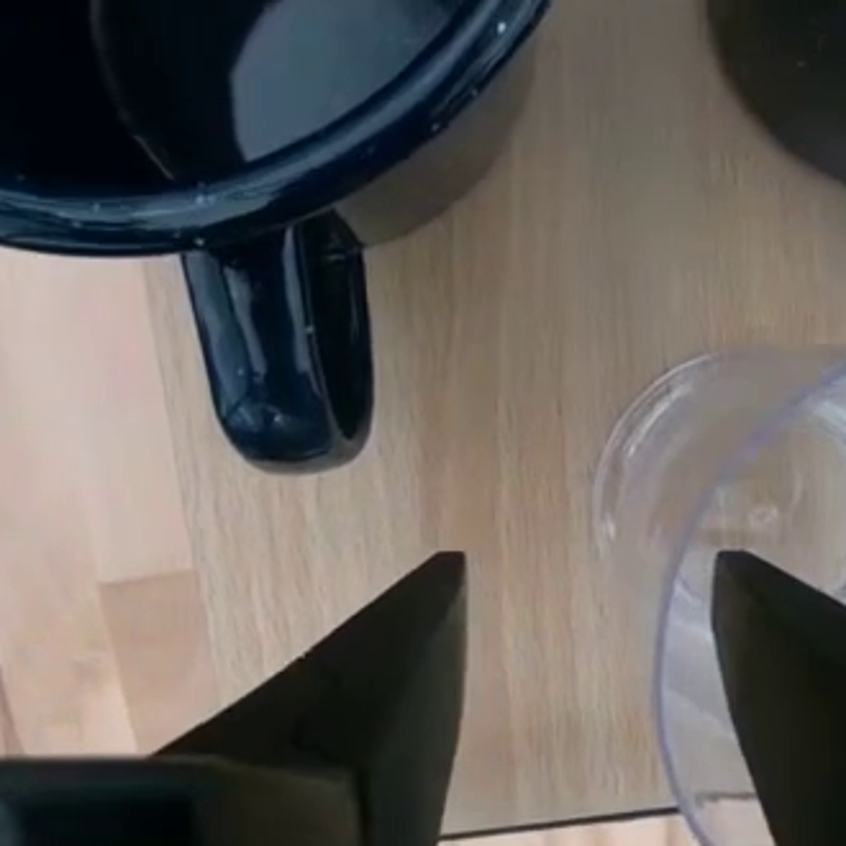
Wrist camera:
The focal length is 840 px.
the dark mug @ (344, 132) left-right relation to gripper	left
the dark mug @ (344, 132) vertical alignment error from the gripper axis, hand camera	55 mm up
the dark mug @ (344, 132) distance from lens	78 mm
